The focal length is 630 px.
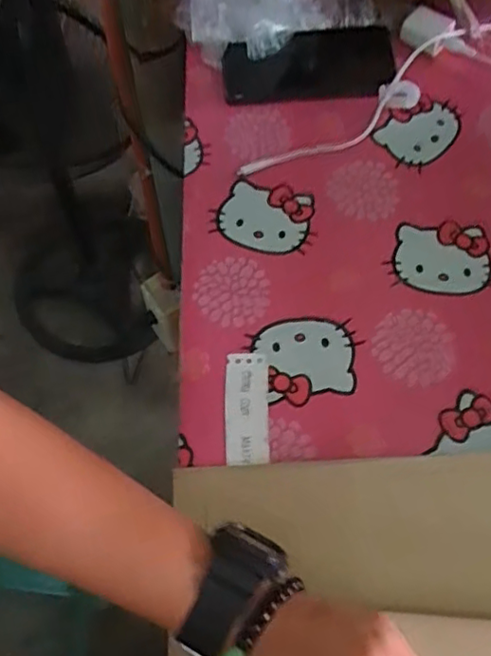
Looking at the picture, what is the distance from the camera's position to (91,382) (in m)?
1.397

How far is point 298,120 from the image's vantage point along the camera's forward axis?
59.7 centimetres

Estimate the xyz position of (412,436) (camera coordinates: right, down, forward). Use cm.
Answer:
(12.1, 7.9, 44.6)

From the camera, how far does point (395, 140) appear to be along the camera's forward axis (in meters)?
0.599

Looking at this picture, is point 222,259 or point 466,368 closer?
point 466,368

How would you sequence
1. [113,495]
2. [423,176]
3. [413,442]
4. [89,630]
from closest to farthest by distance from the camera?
[113,495] < [413,442] < [423,176] < [89,630]

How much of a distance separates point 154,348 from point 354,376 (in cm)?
101.0

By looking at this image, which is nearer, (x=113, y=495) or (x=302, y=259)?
(x=113, y=495)

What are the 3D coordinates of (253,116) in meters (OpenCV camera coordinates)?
(0.007, -0.193, 0.612)

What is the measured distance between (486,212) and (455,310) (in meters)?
0.106

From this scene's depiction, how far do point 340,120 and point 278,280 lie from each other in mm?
178

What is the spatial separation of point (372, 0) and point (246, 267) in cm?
30.9

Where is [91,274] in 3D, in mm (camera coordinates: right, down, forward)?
(-356, -117, 1474)

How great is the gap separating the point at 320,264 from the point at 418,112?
0.659ft

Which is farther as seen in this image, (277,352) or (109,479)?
(277,352)

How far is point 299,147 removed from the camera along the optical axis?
583 mm

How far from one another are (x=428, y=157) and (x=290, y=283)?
19.1cm

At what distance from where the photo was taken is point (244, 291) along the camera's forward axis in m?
0.515

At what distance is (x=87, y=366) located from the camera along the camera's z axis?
142.7cm

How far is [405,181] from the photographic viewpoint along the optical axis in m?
0.577

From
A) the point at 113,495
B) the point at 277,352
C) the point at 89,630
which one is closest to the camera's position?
the point at 113,495

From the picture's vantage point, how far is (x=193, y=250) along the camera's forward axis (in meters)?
0.540

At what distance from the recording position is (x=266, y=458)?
1.464 ft
